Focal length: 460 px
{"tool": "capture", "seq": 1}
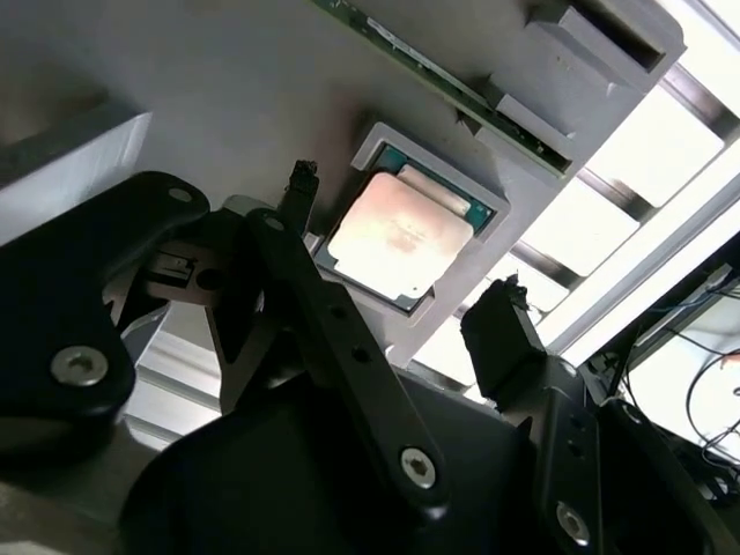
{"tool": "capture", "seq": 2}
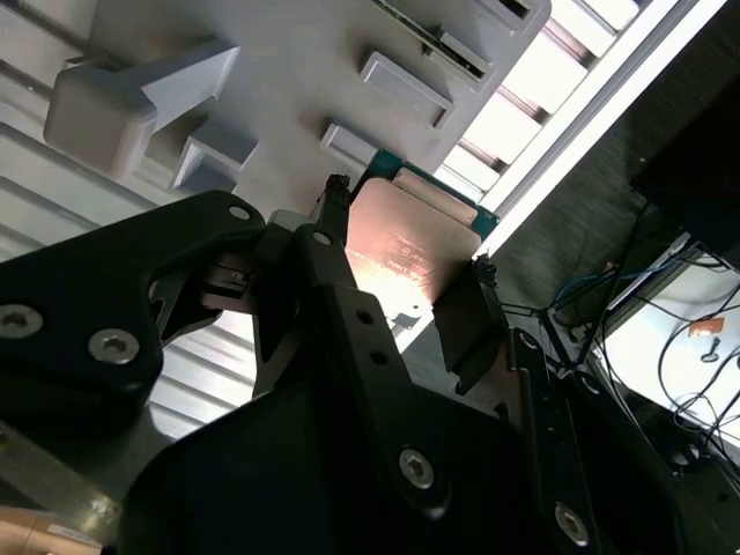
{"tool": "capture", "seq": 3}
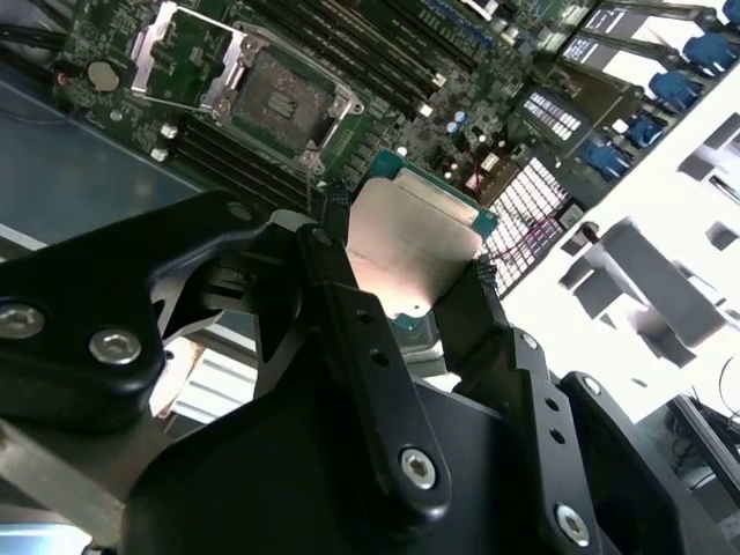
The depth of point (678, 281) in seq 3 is 33.7 centimeters.
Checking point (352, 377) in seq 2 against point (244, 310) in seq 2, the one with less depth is point (352, 377) in seq 2.
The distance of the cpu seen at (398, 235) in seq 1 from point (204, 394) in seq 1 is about 14.8 centimeters.
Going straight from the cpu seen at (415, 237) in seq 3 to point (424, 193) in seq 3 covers 1.5 centimeters.
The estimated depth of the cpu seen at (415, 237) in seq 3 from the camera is 14.5 centimeters.
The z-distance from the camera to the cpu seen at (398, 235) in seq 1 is 16.7 centimeters.
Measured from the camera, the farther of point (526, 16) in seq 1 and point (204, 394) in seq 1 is point (204, 394) in seq 1.
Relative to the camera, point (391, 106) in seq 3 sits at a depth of 33.5 centimeters.
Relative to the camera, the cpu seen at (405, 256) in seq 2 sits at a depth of 15.5 centimeters.
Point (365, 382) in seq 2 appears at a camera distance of 7.1 centimeters.
